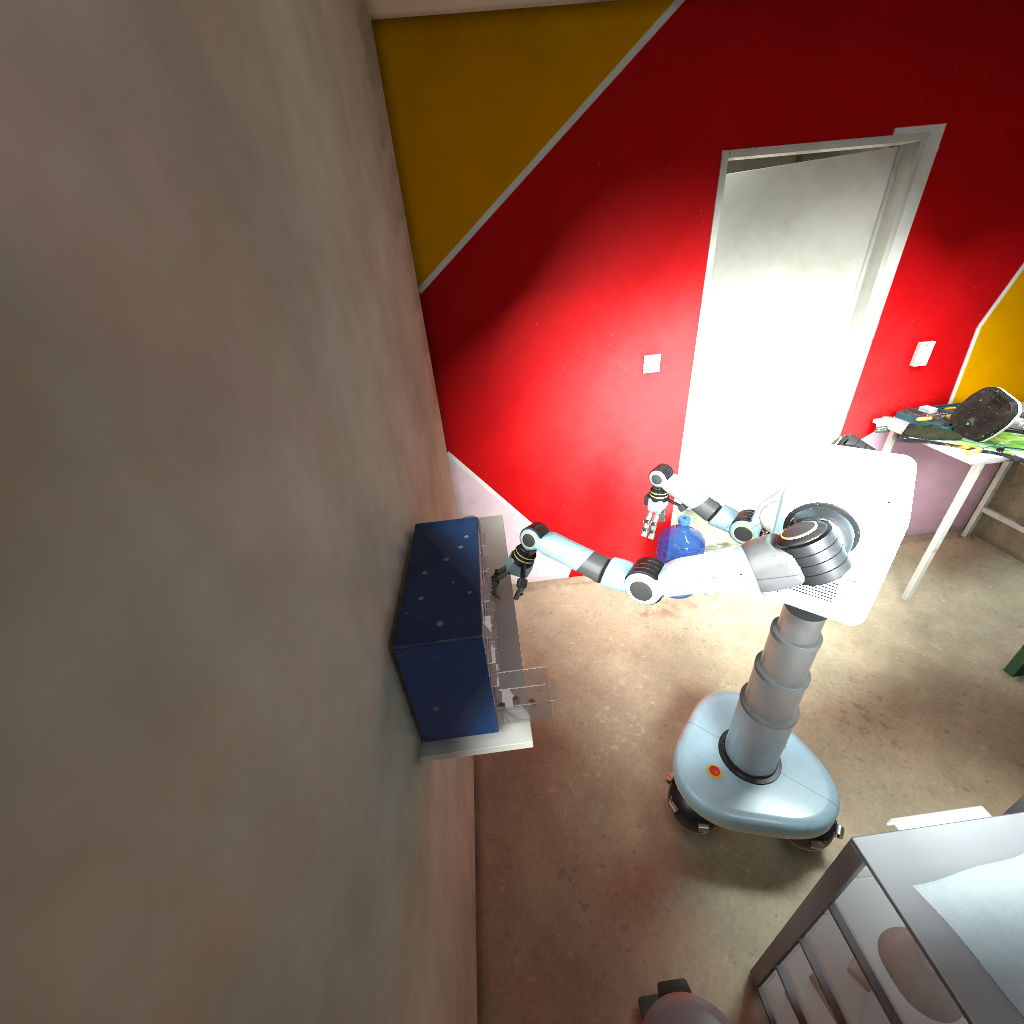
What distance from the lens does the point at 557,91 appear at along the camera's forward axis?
154.5cm

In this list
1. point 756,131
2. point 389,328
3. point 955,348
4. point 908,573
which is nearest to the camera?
point 389,328

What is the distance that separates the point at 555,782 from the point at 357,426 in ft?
5.371

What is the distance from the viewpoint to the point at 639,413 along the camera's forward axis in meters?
2.217

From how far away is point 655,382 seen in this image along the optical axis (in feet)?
7.018

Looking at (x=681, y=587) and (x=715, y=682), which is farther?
(x=715, y=682)

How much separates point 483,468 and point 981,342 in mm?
2615

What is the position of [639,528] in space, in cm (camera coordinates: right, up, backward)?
(77.2, -10.0, -260.5)

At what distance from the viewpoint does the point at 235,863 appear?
0.320 meters

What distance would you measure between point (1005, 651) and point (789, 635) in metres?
1.890

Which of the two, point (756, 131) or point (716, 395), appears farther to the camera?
point (716, 395)

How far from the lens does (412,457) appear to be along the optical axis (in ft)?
4.053

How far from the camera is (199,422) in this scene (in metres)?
0.337

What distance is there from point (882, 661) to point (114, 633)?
278.6 cm

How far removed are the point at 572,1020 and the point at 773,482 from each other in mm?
2645

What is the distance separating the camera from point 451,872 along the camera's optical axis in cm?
109.8

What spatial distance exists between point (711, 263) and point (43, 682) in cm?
231.4

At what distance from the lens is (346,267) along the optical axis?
2.605 ft

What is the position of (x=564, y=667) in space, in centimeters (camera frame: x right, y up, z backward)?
(26.7, -79.0, -218.4)

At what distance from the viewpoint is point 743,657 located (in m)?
2.148

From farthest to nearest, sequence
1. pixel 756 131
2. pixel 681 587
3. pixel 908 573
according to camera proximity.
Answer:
1. pixel 908 573
2. pixel 756 131
3. pixel 681 587

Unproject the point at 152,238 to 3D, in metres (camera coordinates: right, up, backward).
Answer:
(-0.259, 0.197, -0.310)

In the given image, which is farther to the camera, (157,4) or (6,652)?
(157,4)
